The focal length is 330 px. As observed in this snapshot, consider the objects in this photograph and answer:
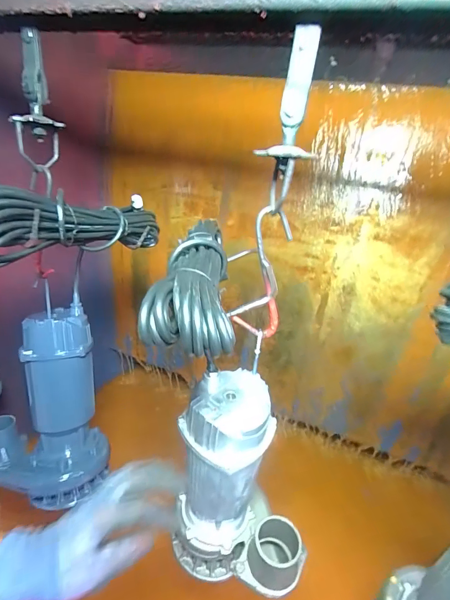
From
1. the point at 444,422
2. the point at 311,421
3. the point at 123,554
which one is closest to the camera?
the point at 123,554

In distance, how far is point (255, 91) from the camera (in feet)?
3.621

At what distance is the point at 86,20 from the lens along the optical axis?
42.7cm

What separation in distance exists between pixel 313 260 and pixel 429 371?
557 millimetres

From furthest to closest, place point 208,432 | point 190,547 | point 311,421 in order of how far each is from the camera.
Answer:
point 311,421, point 190,547, point 208,432

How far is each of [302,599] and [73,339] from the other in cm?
97.7

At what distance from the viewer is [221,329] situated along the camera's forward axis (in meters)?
0.284

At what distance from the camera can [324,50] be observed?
3.535ft

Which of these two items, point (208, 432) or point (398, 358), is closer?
point (208, 432)

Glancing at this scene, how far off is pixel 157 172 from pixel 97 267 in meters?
0.485

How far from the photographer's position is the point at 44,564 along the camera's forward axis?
31.9cm

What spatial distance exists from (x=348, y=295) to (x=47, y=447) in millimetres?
980

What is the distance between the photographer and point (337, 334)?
1207 mm

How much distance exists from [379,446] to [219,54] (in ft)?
5.270

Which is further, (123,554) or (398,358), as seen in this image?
(398,358)

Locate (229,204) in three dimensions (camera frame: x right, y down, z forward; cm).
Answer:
(1.5, -35.4, 123.0)

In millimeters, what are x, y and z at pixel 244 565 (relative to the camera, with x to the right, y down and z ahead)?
(32, 431, 538)

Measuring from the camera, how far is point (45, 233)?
0.469 metres

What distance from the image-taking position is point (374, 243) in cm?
107.0

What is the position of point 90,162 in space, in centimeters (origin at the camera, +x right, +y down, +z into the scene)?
(-52.8, -53.9, 130.0)

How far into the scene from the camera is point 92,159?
1.300 meters

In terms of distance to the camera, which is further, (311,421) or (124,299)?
(124,299)

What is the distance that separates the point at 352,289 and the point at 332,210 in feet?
0.912
